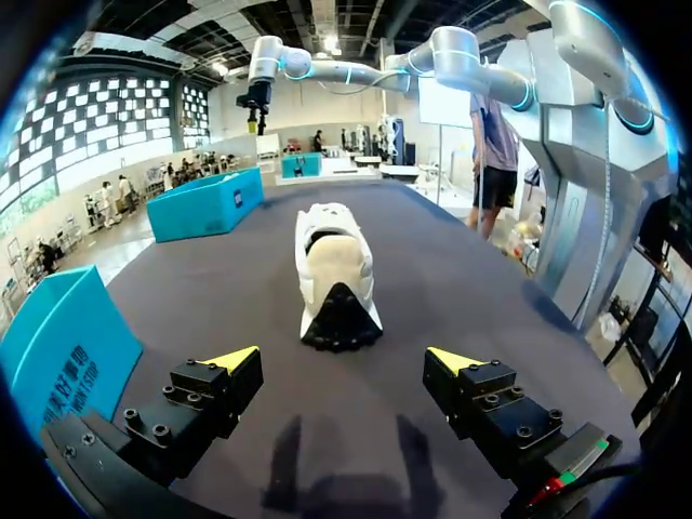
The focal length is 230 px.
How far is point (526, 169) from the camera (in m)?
2.206
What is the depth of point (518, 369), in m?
0.183
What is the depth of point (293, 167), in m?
1.584
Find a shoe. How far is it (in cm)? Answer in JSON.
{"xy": [335, 271], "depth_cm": 20.5}
